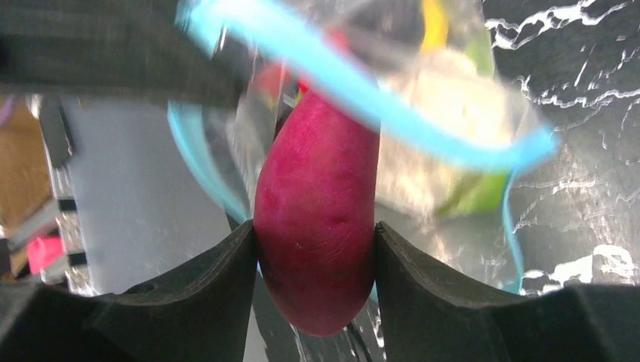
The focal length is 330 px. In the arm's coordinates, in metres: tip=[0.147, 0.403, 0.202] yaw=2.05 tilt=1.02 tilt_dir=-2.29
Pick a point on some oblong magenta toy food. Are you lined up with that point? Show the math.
Oblong magenta toy food: at (318, 211)
Going straight down, the gripper lands at: (316, 226)
Gap right in the picture ≈ 0.018 m
Gap up in the picture ≈ 0.007 m
Picture right, in the arm's axes = (cos(yaw), sin(yaw)) = (cos(2.05), sin(2.05)) = (-0.461, 0.887)
Picture up, in the arm's axes = (-sin(yaw), cos(yaw)) = (-0.887, -0.461)
Move = gap right * picture right + gap up * picture up = 0.018 * (-0.461, 0.887) + 0.007 * (-0.887, -0.461) = (-0.015, 0.013) m
Goal = tip + move = (0.147, 0.403) + (-0.015, 0.013) = (0.132, 0.416) m
Length of the move = sqrt((-0.015)^2 + 0.013^2) = 0.01985 m
Lined up (within 0.02 m)? 0.01985 < 0.02, so yes
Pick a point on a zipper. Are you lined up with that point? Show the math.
Zipper: at (363, 94)
Going straight down, the gripper lands at: (316, 226)
Gap right in the picture ≈ 0.039 m
Gap up in the picture ≈ 0.043 m
Picture right, in the arm's axes = (cos(yaw), sin(yaw)) = (cos(2.05), sin(2.05)) = (-0.461, 0.887)
Picture up, in the arm's axes = (-sin(yaw), cos(yaw)) = (-0.887, -0.461)
Move = gap right * picture right + gap up * picture up = 0.039 * (-0.461, 0.887) + 0.043 * (-0.887, -0.461) = (-0.056, 0.015) m
Goal = tip + move = (0.147, 0.403) + (-0.056, 0.015) = (0.091, 0.418) m
Length of the move = sqrt((-0.056)^2 + 0.015^2) = 0.058 m
Lined up (within 0.02 m)? 0.058 >= 0.02, so no
